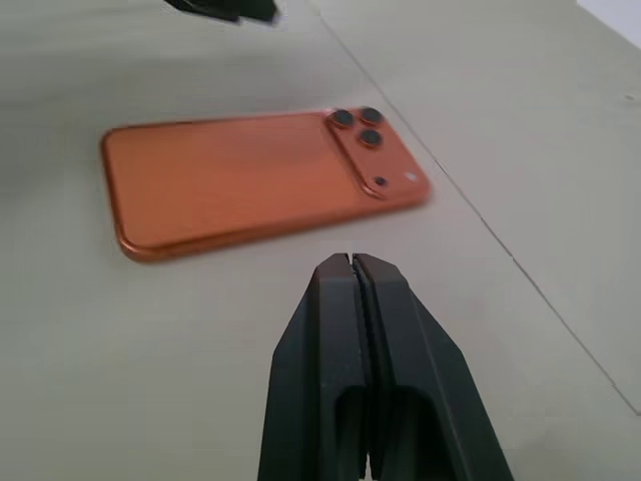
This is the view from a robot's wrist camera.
The estimated distance from the surface at x=319, y=241 to the surface at x=279, y=116 is 8.2 cm.
In the real scene, the surface at x=417, y=345 and the surface at x=444, y=350 are separated by 0.5 cm, point to point.
The image puts the surface at x=393, y=302 at a depth of 7.1 cm.
From the viewpoint of this photo, the surface at x=90, y=164 is 18.5 cm away.
For the surface at x=444, y=350 versus the surface at x=319, y=241, the deeper object is the surface at x=319, y=241.
